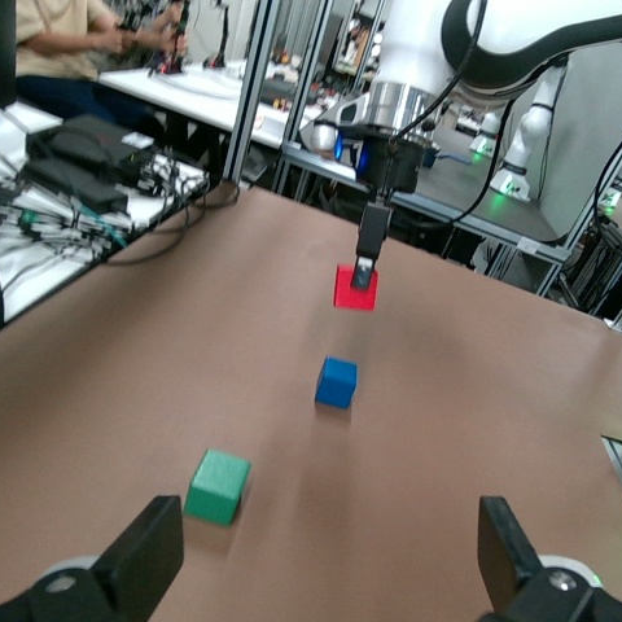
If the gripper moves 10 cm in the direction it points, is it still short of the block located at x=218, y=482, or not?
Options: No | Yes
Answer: Yes
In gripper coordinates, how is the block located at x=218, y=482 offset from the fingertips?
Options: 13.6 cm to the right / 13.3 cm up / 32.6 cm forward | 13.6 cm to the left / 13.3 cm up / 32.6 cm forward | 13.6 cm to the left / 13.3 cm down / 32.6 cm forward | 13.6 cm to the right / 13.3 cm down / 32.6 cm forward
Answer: 13.6 cm to the left / 13.3 cm down / 32.6 cm forward
